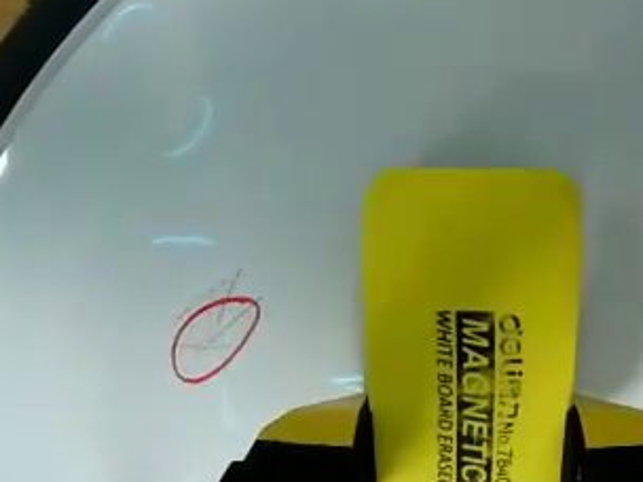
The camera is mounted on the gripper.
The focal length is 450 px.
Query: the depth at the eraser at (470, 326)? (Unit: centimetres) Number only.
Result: 8.4
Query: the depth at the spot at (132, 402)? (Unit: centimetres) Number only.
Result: 16.0
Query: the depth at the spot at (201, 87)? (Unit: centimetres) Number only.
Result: 14.9
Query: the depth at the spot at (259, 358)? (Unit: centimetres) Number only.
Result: 13.9
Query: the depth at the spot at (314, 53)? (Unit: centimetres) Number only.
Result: 13.5
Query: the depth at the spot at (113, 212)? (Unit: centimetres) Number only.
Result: 16.2
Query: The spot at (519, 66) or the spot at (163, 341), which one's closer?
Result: spot at (519, 66)
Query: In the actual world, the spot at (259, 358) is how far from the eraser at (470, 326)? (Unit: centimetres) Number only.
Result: 7.7
